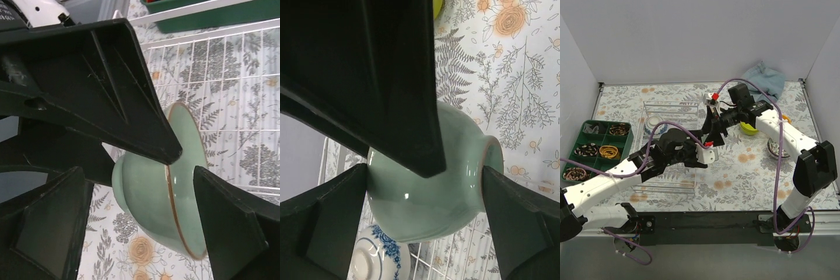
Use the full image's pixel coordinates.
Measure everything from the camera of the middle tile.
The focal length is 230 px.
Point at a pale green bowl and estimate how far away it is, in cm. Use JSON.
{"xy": [424, 210], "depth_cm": 13.7}
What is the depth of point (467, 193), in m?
0.14
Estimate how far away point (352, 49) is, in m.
0.08
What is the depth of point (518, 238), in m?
0.09
